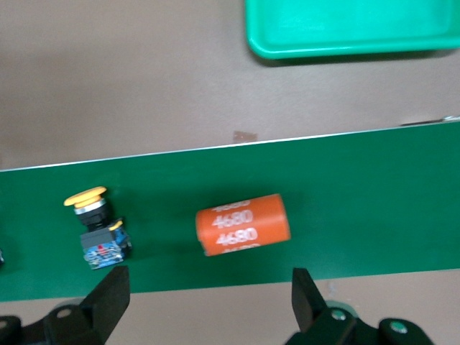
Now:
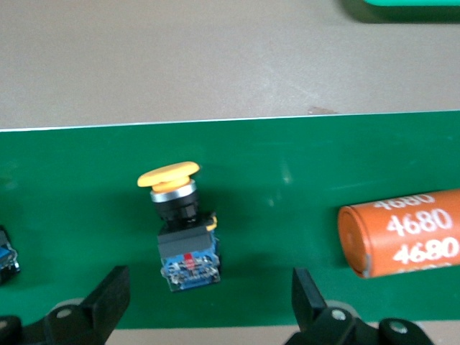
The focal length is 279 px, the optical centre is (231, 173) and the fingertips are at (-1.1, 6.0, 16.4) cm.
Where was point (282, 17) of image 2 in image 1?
[206, 68]
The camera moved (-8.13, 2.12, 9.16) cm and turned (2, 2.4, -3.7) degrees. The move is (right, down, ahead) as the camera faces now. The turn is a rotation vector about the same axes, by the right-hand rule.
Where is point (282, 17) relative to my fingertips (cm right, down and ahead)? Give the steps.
In image 1: (206, 68)
Lens distortion: small
With the camera's turn undone = (206, 68) rotated by (-2, -2.4, 3.7) degrees = (201, 77)
Parallax in x = 201 − 282 = -81 px
Pixels from centre = 201 − 231 = -30 px
Depth = (focal length × move right − pixels from centre × move ahead) / parallax = (279 × (-8.13) − (-30) × 9.16) / (-81) = (-2268.27 − (-274.8)) / (-81) = -1993.47 / (-81) = 24.6 cm
Right of the camera ≈ 4.5 cm
Down from the camera ≈ -13.9 cm
From the fingertips = (right, down, depth) − fingertips = (4.5, -13.9, 24.6) − (-1.1, 6.0, 16.4) = (5.6, -19.9, 8.2) cm
Would closing now pinch that exact spot? no
